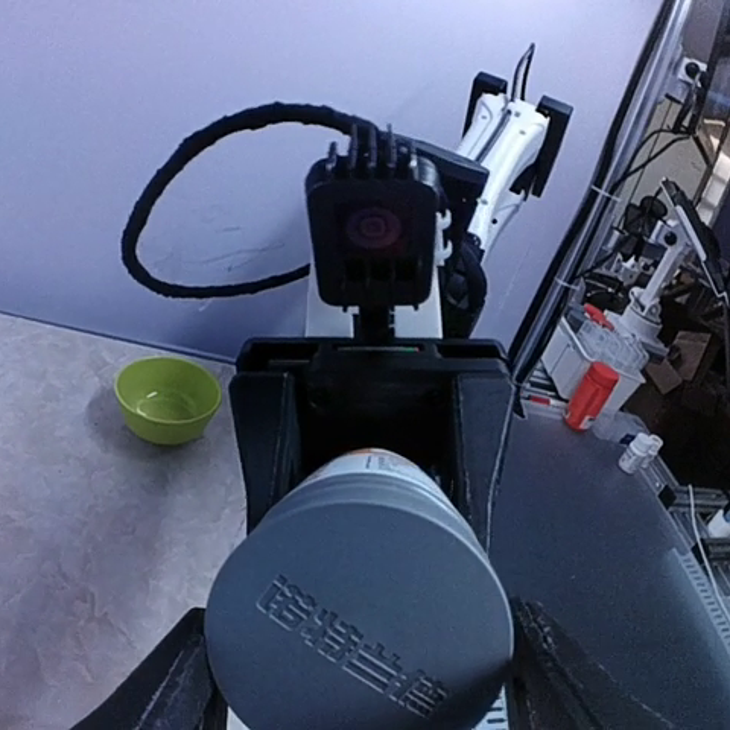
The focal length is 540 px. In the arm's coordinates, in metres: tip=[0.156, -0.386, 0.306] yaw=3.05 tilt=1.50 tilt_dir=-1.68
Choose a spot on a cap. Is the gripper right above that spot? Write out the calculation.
Cap: pixel (356, 601)
Where the gripper would land: (364, 631)
Gap right in the image ≈ -0.008 m
Gap up in the image ≈ -0.009 m (as if seen from straight overhead; perspective puts the point's pixel above the landing spot)
Image right, in the arm's axes = (cos(yaw), sin(yaw)) = (cos(3.05), sin(3.05)) = (-0.996, 0.091)
Image up, in the arm's axes = (-sin(yaw), cos(yaw)) = (-0.091, -0.996)
Move = gap right × image right + gap up × image up = -0.008 × (-0.996, 0.091) + (-0.009) × (-0.091, -0.996) = (0.009, 0.008) m
Goal = tip + move = (0.156, -0.386) + (0.009, 0.008) = (0.165, -0.378) m
Distance to move = √(0.009² + 0.008²) = 0.012 m
Lined up (within 0.02 m)? 0.012 < 0.02, so yes
